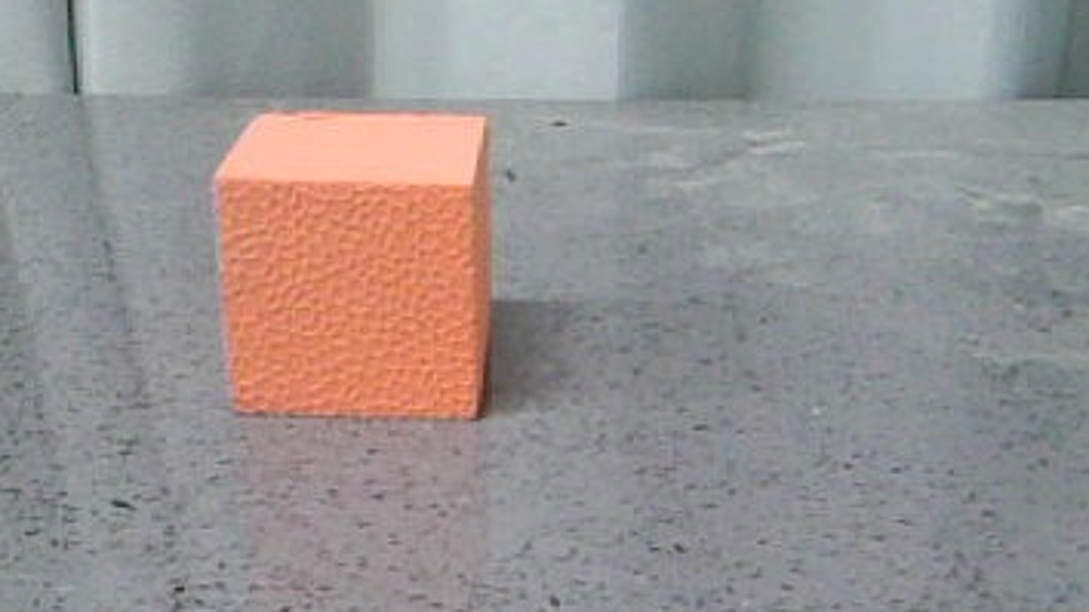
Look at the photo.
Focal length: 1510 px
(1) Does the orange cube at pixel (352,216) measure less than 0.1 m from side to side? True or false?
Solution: True
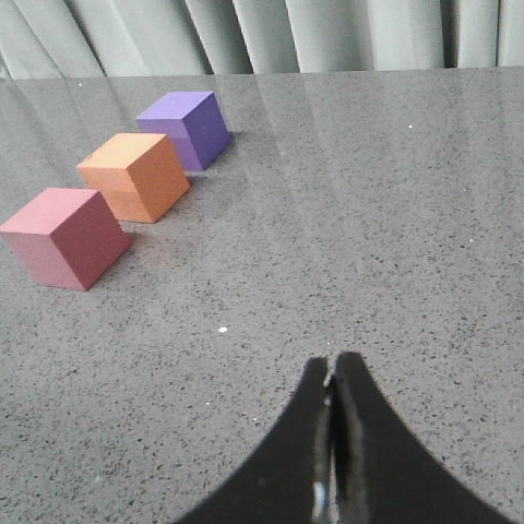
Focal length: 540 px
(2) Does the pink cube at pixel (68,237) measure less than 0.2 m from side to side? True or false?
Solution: True
